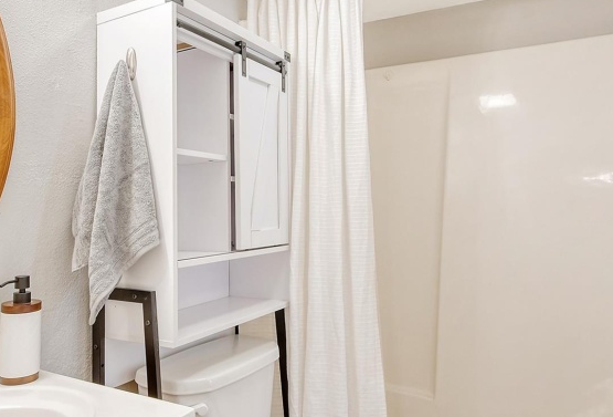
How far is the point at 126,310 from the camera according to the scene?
4.01 feet

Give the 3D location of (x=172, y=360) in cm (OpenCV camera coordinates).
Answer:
(-39, 45, 142)

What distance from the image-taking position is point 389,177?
234 cm

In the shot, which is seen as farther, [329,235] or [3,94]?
[329,235]

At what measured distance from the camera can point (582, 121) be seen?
6.75 feet

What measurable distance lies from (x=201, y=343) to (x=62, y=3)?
42.3 inches

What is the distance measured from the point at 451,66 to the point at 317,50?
796 mm

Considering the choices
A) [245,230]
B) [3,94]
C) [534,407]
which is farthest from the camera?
[534,407]

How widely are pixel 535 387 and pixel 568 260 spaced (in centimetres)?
52

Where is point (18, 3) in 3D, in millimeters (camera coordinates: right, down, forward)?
(-644, -456, 1078)

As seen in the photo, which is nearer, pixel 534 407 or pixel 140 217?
pixel 140 217

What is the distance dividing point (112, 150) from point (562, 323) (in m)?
1.81

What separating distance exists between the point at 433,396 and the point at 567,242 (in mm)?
834

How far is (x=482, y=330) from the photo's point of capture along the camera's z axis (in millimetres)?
2137

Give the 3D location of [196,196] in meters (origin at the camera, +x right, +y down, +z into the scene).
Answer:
(-0.34, -0.04, 1.50)

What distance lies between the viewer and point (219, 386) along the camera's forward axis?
1.29 m

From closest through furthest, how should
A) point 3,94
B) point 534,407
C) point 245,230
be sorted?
point 3,94
point 245,230
point 534,407

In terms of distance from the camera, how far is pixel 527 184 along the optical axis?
212 centimetres

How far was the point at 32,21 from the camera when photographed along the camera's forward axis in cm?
111

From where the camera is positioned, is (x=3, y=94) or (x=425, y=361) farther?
(x=425, y=361)

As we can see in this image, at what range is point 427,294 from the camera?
7.38 feet

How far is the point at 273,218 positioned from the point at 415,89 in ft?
3.47

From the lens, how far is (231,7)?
1.91 meters
